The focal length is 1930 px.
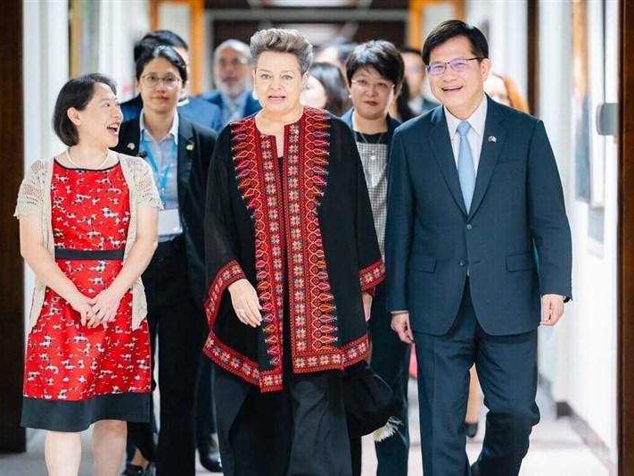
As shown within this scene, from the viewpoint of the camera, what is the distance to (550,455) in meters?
8.77

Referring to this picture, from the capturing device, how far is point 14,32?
833cm

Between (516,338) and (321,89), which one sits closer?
(516,338)

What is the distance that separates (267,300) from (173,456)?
136 cm

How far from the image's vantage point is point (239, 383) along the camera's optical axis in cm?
617

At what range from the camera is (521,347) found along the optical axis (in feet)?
20.3

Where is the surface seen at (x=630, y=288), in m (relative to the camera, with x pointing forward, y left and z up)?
(7.05, -1.15, -0.18)

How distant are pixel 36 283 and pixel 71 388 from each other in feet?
1.16

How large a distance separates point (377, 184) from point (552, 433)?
2.81 m

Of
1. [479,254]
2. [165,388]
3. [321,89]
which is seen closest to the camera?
[479,254]

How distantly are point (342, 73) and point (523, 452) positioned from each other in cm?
335

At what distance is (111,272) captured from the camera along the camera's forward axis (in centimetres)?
629

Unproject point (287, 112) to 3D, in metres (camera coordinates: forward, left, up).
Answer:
(6.07, 0.09, 0.39)

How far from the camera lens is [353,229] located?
20.1ft

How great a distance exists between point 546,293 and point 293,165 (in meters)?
0.88

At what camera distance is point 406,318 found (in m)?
6.36

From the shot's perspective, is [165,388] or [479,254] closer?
[479,254]

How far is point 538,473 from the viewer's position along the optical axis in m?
8.14

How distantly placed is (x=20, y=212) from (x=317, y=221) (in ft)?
3.17

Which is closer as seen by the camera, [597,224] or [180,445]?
[180,445]

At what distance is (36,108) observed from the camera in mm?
8995

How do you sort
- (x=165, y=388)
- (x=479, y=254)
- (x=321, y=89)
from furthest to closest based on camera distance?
1. (x=321, y=89)
2. (x=165, y=388)
3. (x=479, y=254)

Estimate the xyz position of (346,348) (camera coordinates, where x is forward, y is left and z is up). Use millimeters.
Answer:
(6121, -93, -351)
